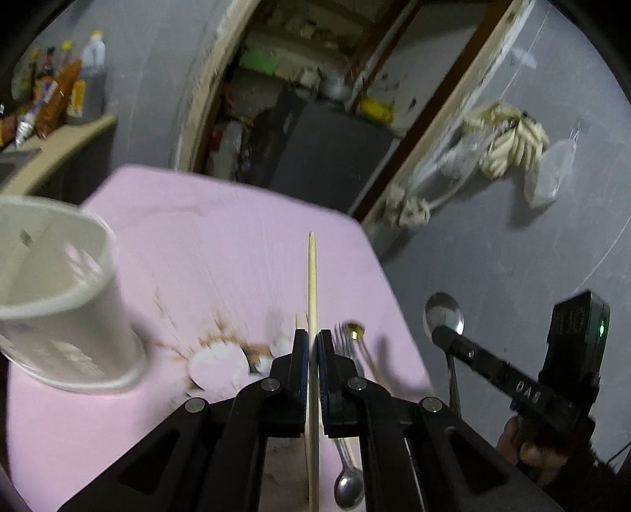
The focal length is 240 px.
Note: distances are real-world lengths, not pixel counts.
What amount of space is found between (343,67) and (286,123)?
101.6 centimetres

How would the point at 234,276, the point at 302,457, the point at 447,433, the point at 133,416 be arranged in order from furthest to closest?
the point at 234,276 > the point at 302,457 > the point at 133,416 > the point at 447,433

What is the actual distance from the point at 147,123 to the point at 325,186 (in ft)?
2.876

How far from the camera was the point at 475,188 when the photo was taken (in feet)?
2.077

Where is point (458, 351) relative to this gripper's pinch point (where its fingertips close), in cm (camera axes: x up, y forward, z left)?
(-2.4, 2.3, -11.1)

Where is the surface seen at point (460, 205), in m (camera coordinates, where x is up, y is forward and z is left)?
(0.234, 0.688, -0.502)

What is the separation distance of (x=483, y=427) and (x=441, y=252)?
1.967ft

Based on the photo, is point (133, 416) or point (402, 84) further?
point (402, 84)

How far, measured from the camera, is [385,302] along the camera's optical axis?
35.4 centimetres

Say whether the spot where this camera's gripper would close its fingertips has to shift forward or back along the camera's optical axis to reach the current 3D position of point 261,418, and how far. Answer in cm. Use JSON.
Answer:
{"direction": "back", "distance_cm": 6.7}

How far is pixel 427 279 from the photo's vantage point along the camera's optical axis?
0.796 meters

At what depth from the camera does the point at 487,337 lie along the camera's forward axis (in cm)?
55.5

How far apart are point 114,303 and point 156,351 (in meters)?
0.098

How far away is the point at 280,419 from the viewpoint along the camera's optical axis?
0.066 metres

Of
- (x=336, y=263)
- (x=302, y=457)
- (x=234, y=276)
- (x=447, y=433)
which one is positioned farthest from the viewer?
(x=336, y=263)

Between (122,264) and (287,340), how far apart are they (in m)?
0.187

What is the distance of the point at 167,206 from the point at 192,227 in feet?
0.176

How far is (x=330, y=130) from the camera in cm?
91.5

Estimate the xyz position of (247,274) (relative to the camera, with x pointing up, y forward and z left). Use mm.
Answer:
(0, 265, 72)

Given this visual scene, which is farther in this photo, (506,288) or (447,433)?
(506,288)

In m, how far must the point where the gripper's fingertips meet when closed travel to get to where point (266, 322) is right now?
0.117

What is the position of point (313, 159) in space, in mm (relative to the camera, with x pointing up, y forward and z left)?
(519, 1015, -9)

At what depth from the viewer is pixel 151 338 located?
17.1cm

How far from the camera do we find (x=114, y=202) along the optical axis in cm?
22.5

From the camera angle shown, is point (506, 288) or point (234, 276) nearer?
point (234, 276)

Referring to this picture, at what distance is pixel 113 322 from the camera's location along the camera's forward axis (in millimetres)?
94

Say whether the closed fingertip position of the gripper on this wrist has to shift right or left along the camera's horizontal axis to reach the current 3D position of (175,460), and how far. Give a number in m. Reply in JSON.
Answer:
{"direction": "left", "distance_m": 0.035}
